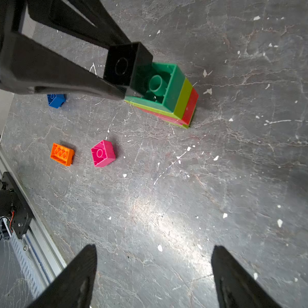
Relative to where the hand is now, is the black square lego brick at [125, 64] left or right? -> left
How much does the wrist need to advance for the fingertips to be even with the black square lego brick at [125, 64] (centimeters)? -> 9 centimeters
